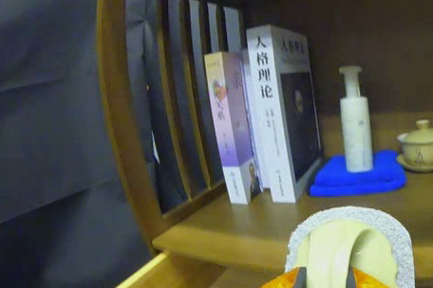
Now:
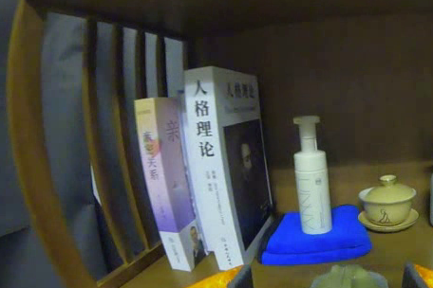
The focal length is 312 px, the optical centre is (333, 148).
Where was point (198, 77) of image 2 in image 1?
[259, 33]
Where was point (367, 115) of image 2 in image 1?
[406, 69]
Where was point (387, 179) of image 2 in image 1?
[422, 123]
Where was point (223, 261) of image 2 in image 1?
[277, 192]
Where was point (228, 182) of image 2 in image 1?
[284, 120]
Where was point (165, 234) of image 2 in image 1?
[228, 169]
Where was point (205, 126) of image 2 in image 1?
[265, 73]
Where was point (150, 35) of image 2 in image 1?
[211, 5]
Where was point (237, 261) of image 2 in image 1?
[289, 192]
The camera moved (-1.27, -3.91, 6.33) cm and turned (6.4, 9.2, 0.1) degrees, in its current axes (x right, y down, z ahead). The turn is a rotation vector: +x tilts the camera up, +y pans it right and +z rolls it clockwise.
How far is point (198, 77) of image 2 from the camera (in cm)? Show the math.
Same point in image 1: (259, 33)
Lens distortion: too large to triangulate
Estimated depth ≈ 29.5 cm
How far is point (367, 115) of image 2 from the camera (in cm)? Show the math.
Same point in image 1: (406, 69)
Lens distortion: too large to triangulate
Estimated depth ≈ 47.8 cm
